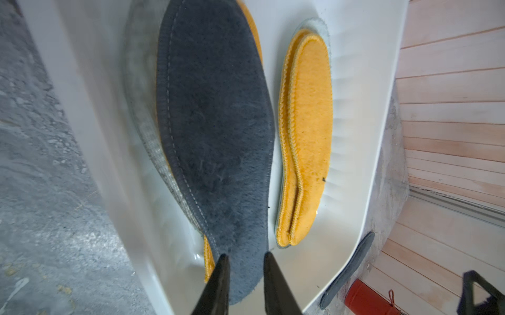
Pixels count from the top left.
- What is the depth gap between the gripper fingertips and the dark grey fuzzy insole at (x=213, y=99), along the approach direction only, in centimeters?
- ~4.9 cm.
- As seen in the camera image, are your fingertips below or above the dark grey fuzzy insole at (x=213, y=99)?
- Below.
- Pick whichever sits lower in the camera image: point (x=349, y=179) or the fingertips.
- The fingertips.
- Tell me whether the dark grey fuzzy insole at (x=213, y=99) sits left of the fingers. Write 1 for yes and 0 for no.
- 1
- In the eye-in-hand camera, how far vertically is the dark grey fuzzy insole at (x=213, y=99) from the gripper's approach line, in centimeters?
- Up: 7.1 cm.
